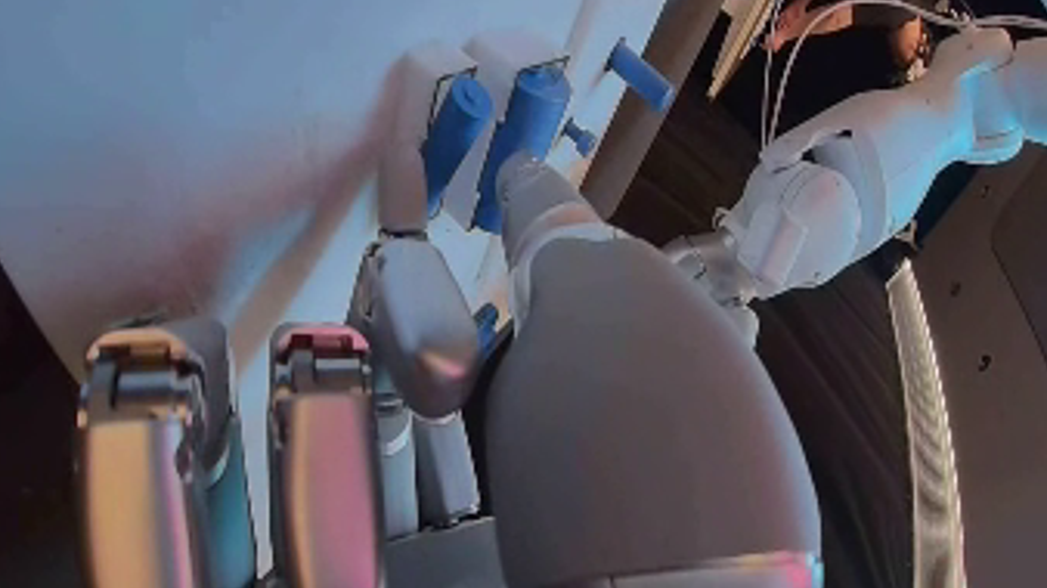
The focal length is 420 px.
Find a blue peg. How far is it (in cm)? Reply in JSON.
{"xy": [537, 125], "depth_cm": 14.8}
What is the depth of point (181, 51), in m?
0.067
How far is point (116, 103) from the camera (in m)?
0.060
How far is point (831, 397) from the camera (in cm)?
138.2
